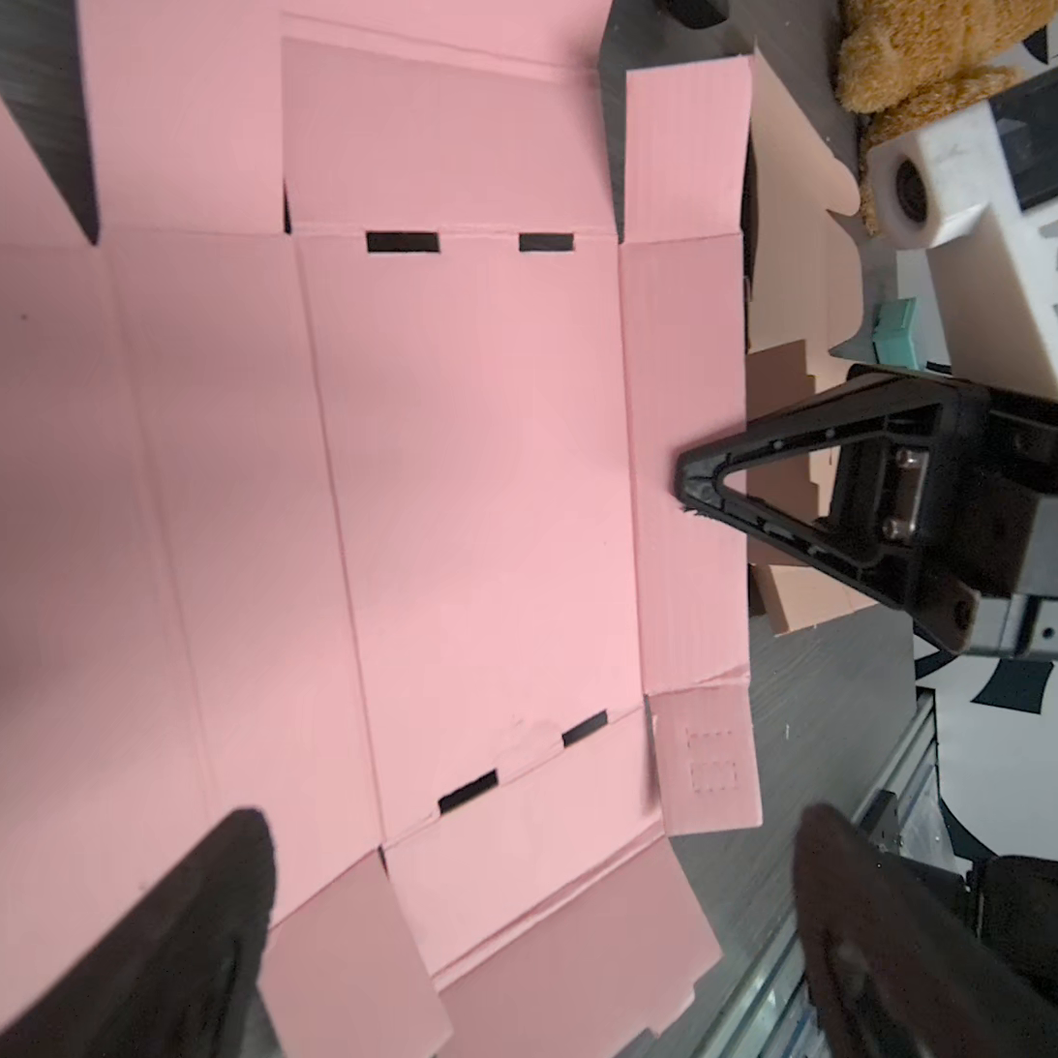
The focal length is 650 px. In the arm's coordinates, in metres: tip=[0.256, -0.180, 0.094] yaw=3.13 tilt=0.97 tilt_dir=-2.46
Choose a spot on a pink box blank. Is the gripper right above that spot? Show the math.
Pink box blank: at (457, 446)
Where the gripper would land: (250, 739)
Error right in the image ≈ 0.050 m
Error up in the image ≈ 0.068 m
Image right, in the arm's axes = (cos(yaw), sin(yaw)) = (cos(3.13), sin(3.13)) = (-1.000, 0.012)
Image up, in the arm's axes = (-sin(yaw), cos(yaw)) = (-0.012, -1.000)
Move = error right · image right + error up · image up = 0.050 · (-1.000, 0.012) + 0.068 · (-0.012, -1.000) = (-0.051, -0.067) m
Goal = tip + move = (0.256, -0.180) + (-0.051, -0.067) = (0.205, -0.247) m
Length of the move = √((-0.051)² + (-0.067)²) = 0.084 m
Lined up (within 0.02 m)? 0.084 ≥ 0.02, so no
